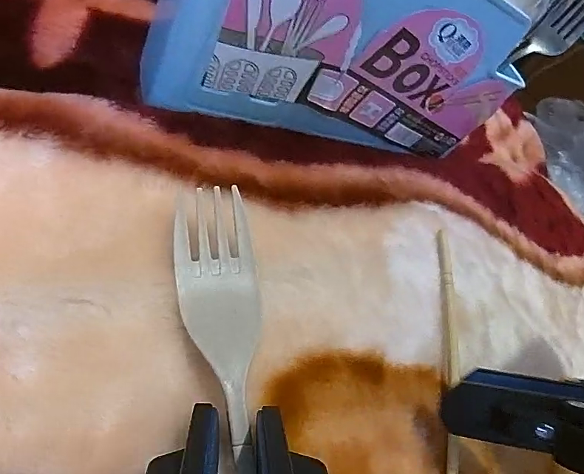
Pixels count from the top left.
[request] I need to know: is the blue utensil box @ (326, 39) over 24 centimeters from the camera?
[reply] No.
[request] Say the depth of the surface at (424, 97). Use cm. A rough figure will do.
[reply] 21
[request] Find the pale beige fork and give the pixel.
[reply] (219, 305)
